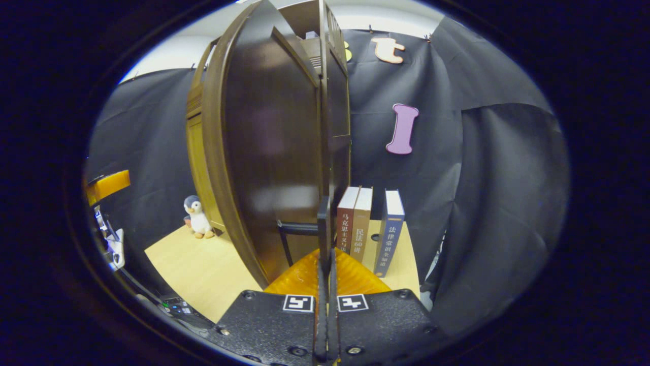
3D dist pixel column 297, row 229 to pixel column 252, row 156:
3.2 in.
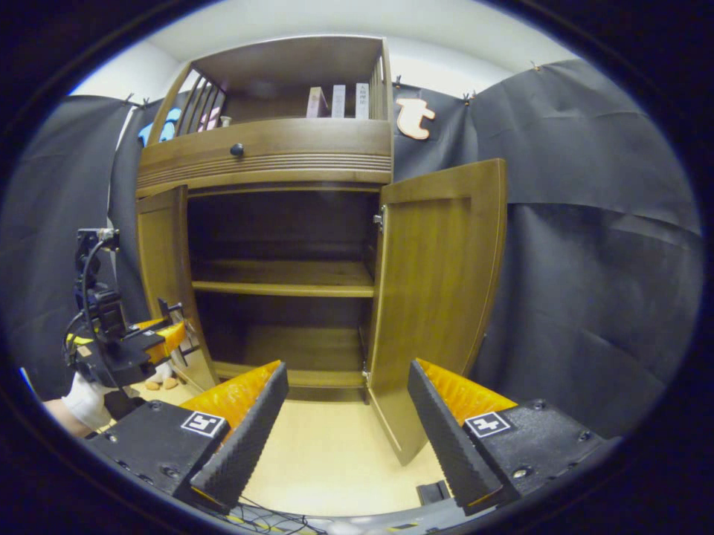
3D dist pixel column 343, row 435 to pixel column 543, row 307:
29.9 in.
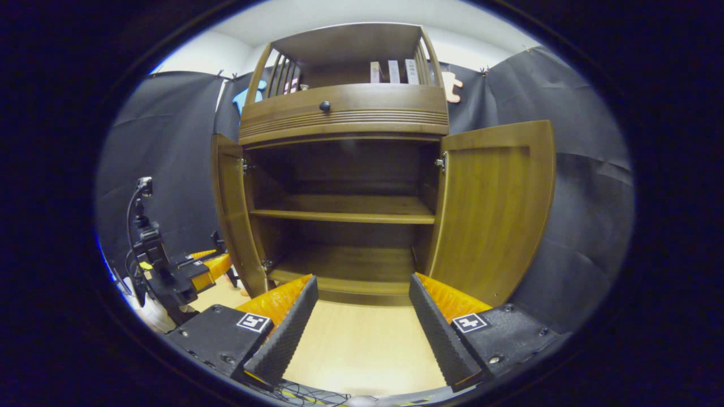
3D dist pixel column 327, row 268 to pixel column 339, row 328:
11.1 in.
